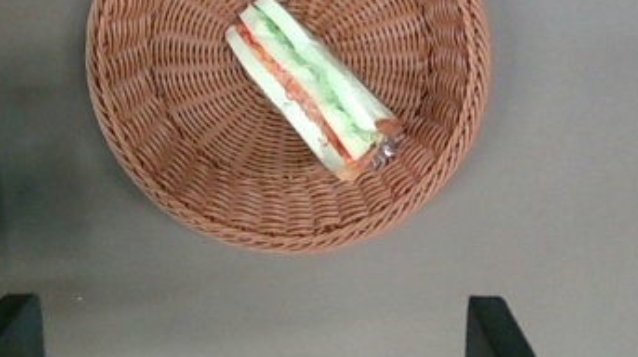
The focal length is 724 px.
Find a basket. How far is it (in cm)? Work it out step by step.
Pixel: (160, 103)
Opposite edges: (86, 56), (489, 56)
Apparent size = 489 − 86 = 403 px
Physical size ≈ 29.1 cm
Distance from the camera = focal length × physical size / apparent size = 724 × 29.1 / 403 = 52.3 cm
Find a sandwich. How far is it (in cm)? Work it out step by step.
Pixel: (313, 86)
Opposite edges: (282, 116), (338, 61)
Apparent size = √((338 − 282)² + (116 − 61)²) = 78 px
Physical size ≈ 5.4 cm
Distance from the camera = focal length × physical size / apparent size = 724 × 5.4 / 78 = 50.1 cm
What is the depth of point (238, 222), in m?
0.57
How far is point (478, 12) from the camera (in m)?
0.51
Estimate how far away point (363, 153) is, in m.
0.46
